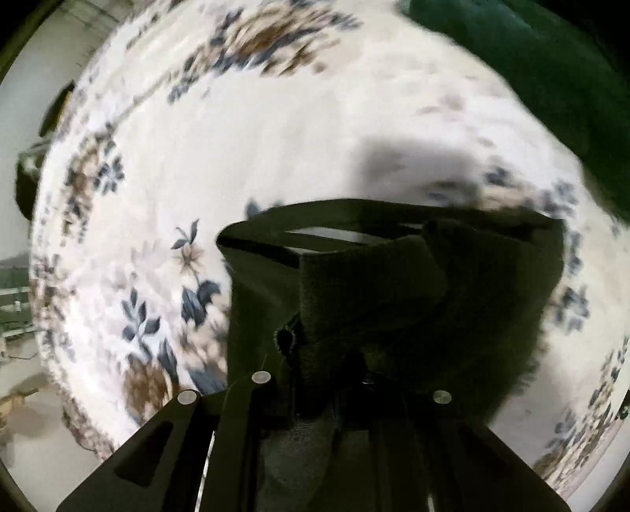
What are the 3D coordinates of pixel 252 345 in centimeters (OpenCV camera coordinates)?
(-4.8, 6.1, 17.5)

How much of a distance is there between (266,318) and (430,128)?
201 mm

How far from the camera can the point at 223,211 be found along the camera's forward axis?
186mm

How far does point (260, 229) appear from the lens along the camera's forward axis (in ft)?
0.579

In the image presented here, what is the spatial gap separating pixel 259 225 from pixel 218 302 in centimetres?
7.2

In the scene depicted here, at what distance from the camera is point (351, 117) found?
168 mm

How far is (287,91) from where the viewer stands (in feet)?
0.572

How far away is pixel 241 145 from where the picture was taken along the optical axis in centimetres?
18.2

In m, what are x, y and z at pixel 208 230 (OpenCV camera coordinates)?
(-0.090, -0.030, 0.189)

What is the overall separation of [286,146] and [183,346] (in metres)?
0.200

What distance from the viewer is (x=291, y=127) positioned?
0.176m

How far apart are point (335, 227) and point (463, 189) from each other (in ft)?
0.352

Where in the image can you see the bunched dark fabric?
[394,295]

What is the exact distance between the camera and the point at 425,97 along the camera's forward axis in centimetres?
15.7

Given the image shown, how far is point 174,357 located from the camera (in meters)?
0.198
